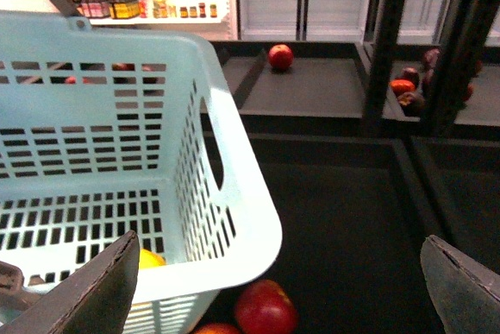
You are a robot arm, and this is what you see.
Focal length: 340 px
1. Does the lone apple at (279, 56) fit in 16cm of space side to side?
yes
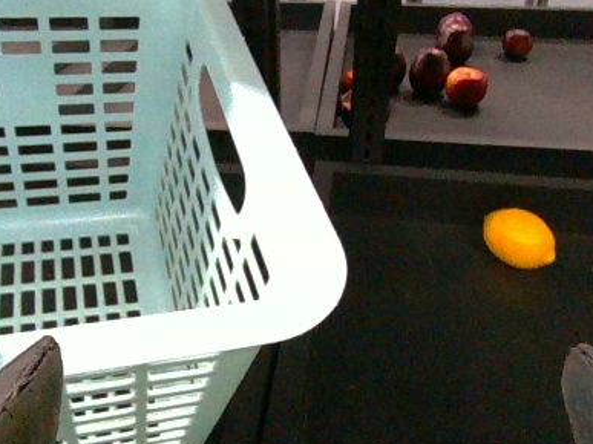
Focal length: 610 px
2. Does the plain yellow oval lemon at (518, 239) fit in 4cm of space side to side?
no
